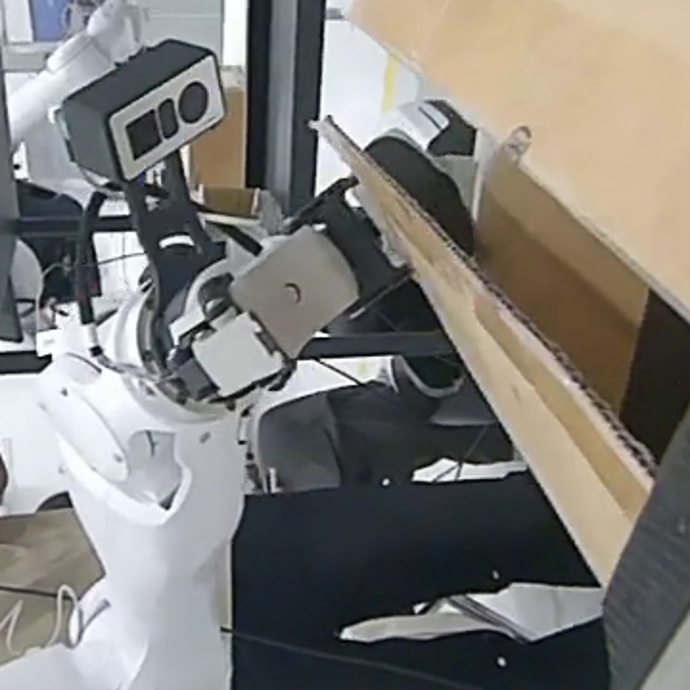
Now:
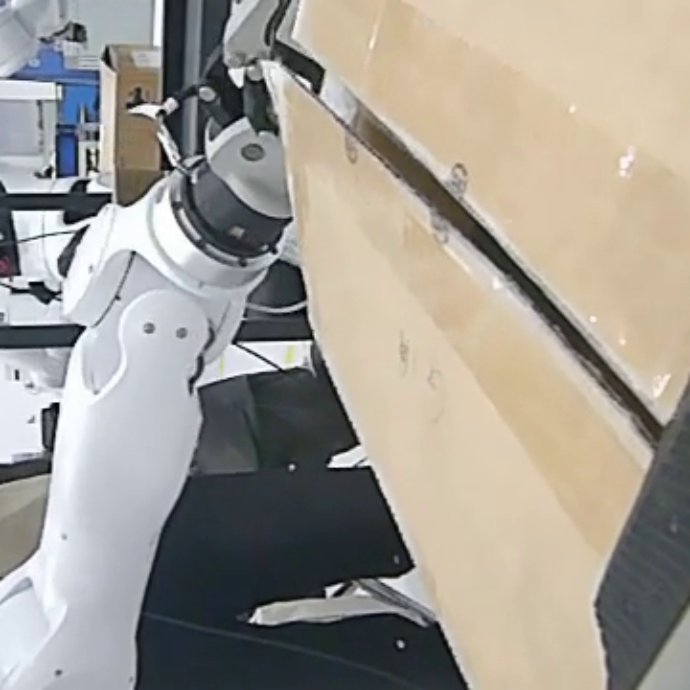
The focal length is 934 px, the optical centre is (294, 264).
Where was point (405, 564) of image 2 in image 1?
[508, 579]
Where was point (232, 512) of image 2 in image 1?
[319, 529]
